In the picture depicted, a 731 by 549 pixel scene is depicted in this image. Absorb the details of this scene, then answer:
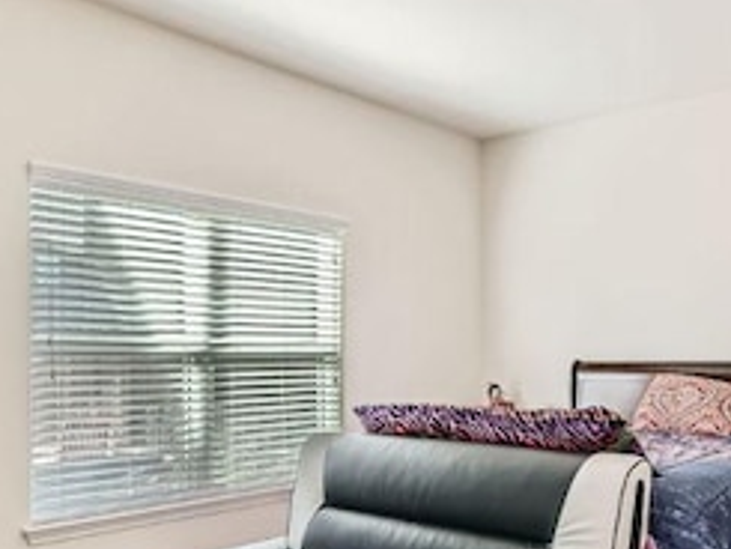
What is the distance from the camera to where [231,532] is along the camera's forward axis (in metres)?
3.77

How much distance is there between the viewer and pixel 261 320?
399cm

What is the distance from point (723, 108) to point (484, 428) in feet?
9.52

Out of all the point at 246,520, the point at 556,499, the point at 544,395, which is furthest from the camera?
the point at 544,395

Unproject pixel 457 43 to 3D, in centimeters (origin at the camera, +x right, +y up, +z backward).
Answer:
(45, 107, -386)

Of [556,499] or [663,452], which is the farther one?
[663,452]

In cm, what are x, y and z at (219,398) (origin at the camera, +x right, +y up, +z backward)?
(-68, -60, -378)

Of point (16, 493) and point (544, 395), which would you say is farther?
point (544, 395)

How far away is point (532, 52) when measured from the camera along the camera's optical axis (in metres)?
3.97

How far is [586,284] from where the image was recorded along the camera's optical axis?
16.3 feet

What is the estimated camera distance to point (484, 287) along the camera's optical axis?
215 inches

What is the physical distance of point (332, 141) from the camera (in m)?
4.47

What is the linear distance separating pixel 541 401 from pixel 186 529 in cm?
250

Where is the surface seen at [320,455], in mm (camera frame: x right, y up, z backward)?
(-157, -676, -2904)

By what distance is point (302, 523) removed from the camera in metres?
2.81

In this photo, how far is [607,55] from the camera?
13.1 ft

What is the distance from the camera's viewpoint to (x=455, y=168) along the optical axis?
17.5ft

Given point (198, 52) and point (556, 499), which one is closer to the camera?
point (556, 499)

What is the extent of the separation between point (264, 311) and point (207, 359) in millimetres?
411

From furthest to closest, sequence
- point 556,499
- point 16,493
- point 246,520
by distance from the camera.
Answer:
point 246,520 > point 16,493 > point 556,499

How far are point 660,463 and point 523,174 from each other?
8.92 feet

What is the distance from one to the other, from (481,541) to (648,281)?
9.40ft

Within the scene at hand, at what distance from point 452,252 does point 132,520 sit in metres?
2.70
